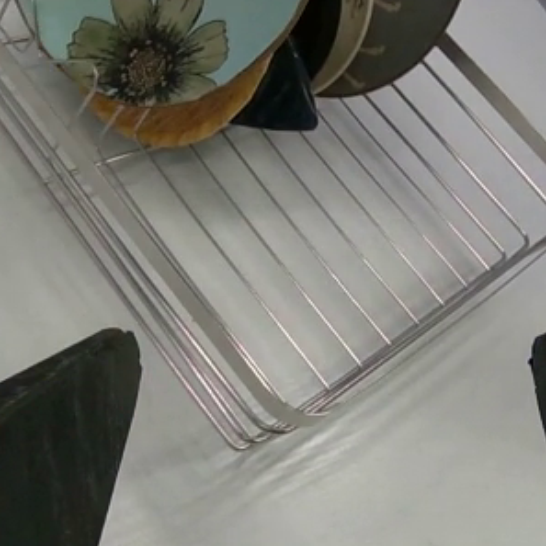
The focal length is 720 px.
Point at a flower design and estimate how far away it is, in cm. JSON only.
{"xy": [147, 43], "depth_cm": 39.4}
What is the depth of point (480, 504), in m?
0.454
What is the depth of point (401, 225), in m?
0.560
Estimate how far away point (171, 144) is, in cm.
45.8
